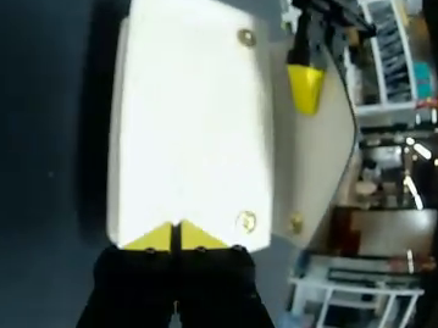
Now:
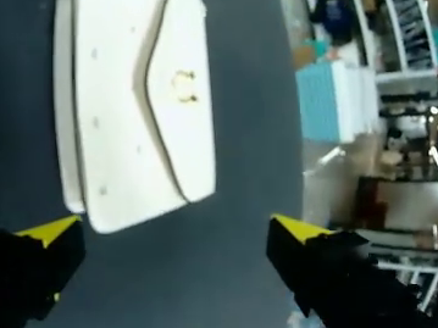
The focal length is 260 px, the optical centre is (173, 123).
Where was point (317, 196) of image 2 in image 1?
hidden
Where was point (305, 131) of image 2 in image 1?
hidden
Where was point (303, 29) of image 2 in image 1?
hidden
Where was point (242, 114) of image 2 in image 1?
hidden
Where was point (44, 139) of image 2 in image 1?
[95, 157]
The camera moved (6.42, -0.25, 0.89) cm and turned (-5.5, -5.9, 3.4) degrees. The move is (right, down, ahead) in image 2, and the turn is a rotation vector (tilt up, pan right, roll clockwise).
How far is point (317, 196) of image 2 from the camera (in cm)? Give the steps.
In image 1: hidden, so can't triangulate
Depth by eye ≈ 266.0 cm
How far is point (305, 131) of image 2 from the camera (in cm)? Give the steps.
In image 1: hidden, so can't triangulate
Depth by eye ≈ 165.7 cm
